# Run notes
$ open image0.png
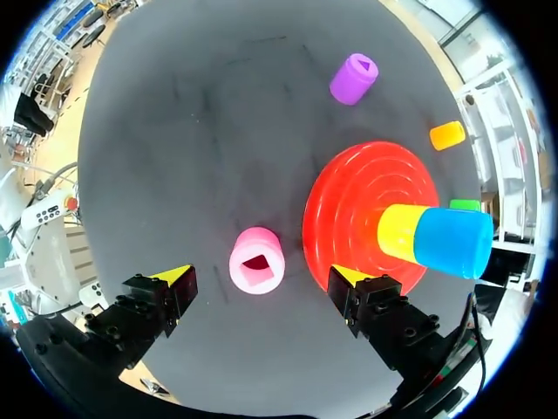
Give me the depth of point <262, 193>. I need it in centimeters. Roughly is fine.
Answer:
16 cm
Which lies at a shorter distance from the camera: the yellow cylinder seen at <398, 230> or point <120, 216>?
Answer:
The yellow cylinder seen at <398, 230>
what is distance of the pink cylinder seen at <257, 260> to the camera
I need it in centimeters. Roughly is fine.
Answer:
12 cm
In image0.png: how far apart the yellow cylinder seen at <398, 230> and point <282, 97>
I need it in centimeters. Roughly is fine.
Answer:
16 cm
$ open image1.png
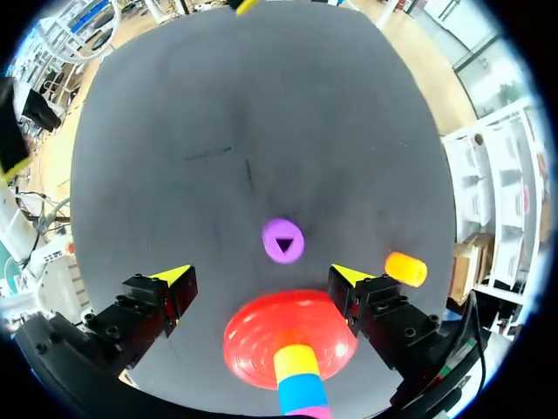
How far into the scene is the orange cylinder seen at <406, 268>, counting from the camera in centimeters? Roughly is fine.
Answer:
15 cm
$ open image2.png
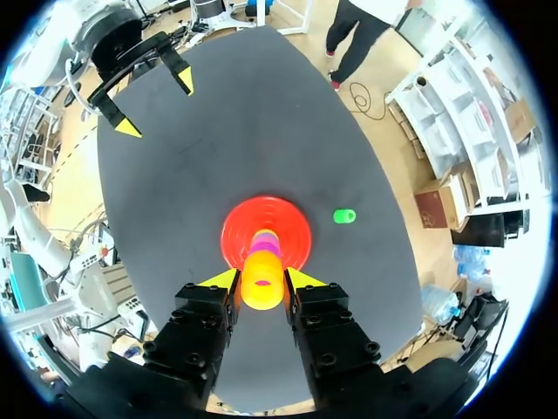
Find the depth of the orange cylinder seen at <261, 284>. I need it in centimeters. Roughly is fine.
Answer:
10 cm
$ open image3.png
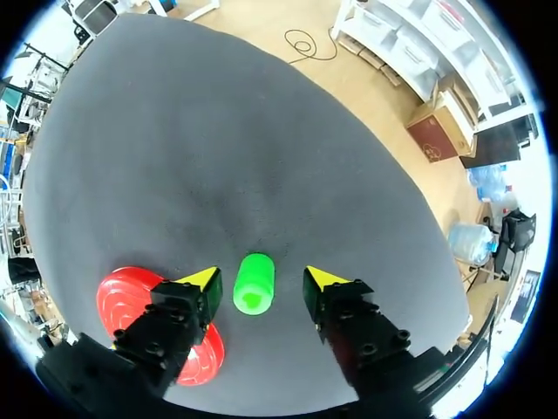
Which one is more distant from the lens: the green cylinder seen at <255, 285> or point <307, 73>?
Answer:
Point <307, 73>
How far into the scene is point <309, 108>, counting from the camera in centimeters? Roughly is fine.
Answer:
15 cm
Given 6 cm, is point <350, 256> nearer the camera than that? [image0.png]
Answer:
No
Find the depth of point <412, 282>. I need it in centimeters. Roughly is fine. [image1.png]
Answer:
14 cm
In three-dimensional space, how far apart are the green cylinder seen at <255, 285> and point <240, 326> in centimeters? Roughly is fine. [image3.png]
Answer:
9 cm
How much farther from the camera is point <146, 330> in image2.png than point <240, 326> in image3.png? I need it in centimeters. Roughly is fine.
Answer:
53 cm
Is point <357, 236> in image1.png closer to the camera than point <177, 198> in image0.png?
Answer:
No
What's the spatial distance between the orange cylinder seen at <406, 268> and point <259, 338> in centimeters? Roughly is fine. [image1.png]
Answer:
18 cm
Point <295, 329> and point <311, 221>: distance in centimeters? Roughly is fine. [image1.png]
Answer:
12 cm
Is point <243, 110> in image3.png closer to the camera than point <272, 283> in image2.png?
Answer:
No
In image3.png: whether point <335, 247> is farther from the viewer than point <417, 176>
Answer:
No
